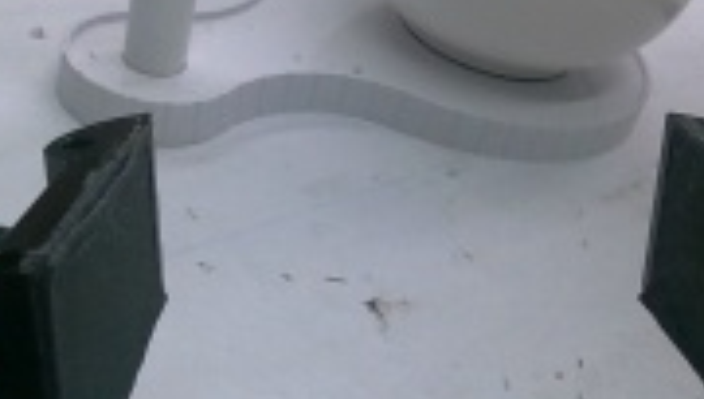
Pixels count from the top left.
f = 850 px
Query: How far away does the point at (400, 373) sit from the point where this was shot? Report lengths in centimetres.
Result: 21.5 cm.
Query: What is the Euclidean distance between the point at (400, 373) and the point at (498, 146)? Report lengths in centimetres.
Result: 11.5 cm.
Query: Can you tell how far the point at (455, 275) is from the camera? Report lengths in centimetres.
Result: 25.0 cm.
